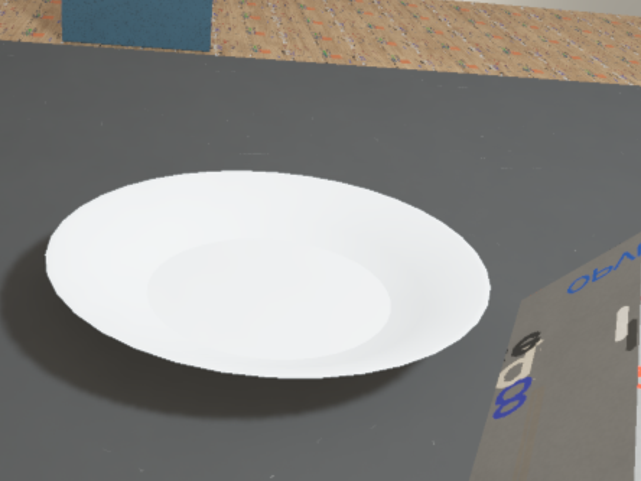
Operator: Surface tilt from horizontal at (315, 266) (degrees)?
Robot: 0
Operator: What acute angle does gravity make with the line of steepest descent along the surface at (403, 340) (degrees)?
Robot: 62
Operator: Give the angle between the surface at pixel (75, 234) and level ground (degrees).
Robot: 30
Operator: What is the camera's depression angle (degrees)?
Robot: 26
